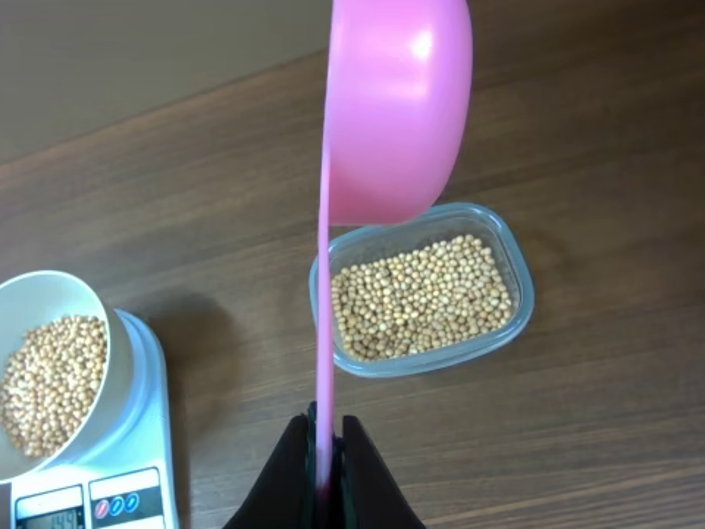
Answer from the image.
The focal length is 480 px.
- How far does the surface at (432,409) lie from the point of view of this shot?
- 39.4 cm
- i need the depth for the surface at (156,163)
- 55.1 cm
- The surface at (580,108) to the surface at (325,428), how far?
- 49.5 cm
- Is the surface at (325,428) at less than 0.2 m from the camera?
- yes
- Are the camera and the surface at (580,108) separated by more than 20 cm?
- yes
